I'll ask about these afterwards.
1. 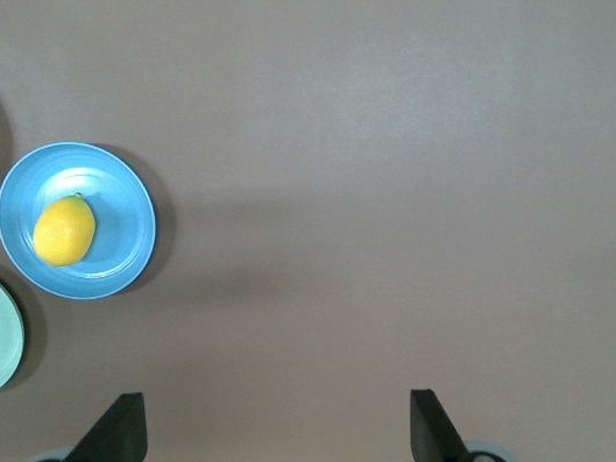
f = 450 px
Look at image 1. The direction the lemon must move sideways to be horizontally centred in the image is right.
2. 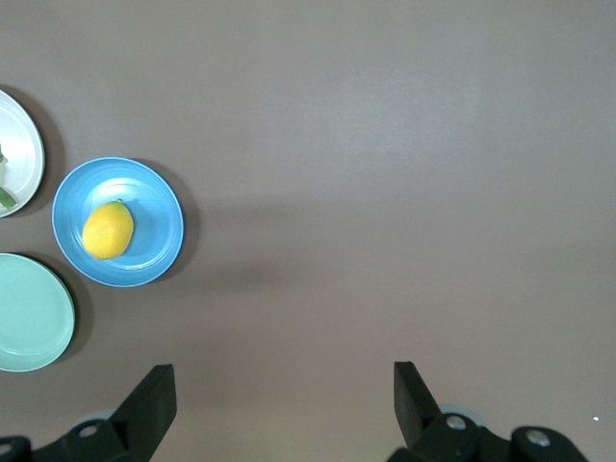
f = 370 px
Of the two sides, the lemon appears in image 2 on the left.
